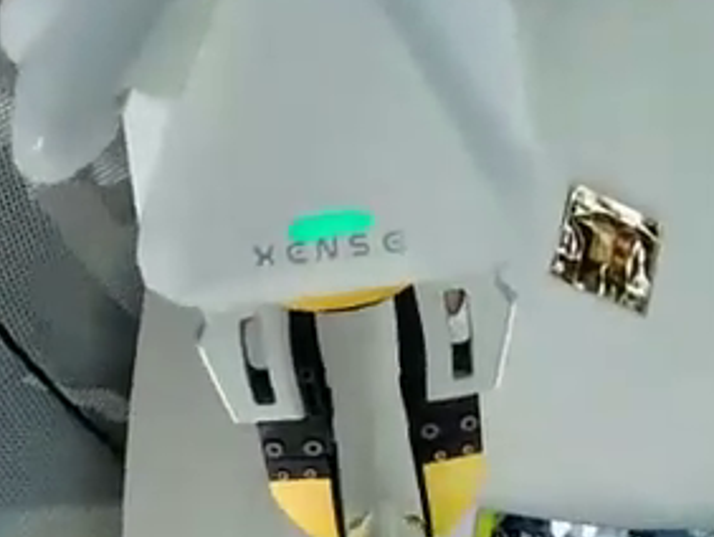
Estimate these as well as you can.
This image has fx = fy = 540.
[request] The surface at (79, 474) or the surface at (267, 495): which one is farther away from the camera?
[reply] The surface at (79, 474).
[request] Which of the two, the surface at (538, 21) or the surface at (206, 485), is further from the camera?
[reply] The surface at (538, 21) is more distant.
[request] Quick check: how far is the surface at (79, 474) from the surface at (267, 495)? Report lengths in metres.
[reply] The distance is about 0.157m.
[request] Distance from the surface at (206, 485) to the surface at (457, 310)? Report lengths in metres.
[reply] roughly 0.189m
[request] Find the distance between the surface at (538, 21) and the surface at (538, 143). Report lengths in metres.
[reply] 0.116m
